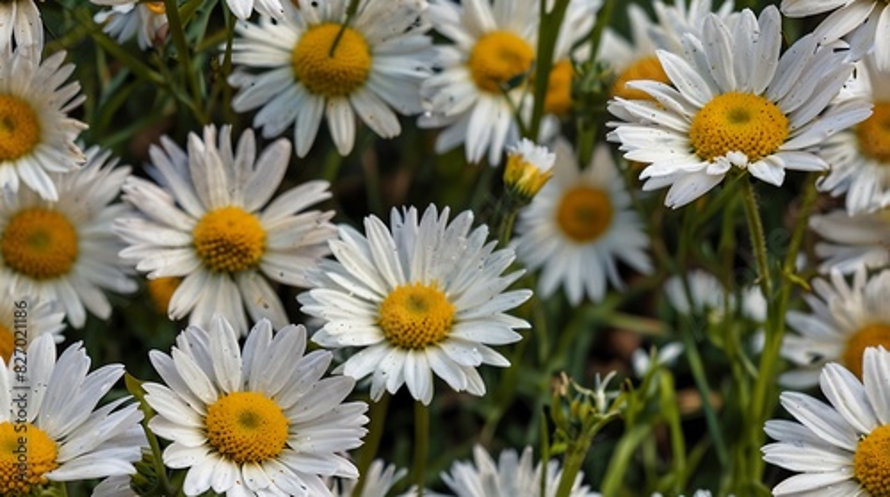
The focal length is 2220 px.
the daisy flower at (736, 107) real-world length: 4.6 cm
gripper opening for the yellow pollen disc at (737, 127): 1.8 cm
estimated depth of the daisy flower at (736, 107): 40.7 cm
